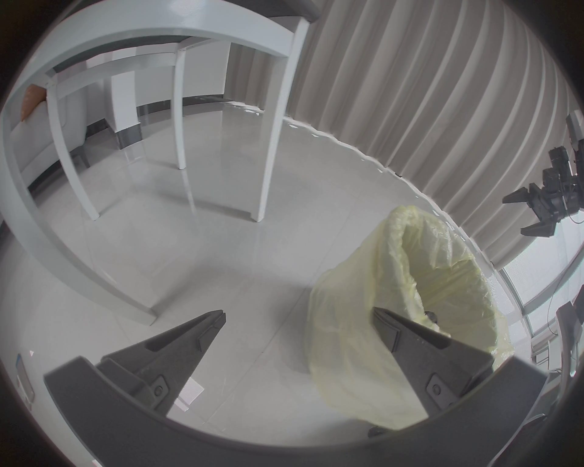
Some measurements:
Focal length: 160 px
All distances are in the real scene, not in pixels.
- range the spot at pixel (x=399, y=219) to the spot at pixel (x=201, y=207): 43.7 cm
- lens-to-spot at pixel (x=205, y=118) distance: 89.8 cm
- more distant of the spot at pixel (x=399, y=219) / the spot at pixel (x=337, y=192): The spot at pixel (x=337, y=192)
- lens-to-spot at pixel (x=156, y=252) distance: 27.8 cm
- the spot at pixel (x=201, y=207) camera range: 38.7 cm
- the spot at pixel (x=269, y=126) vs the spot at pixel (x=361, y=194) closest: The spot at pixel (x=269, y=126)
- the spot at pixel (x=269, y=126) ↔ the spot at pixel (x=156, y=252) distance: 34.6 cm
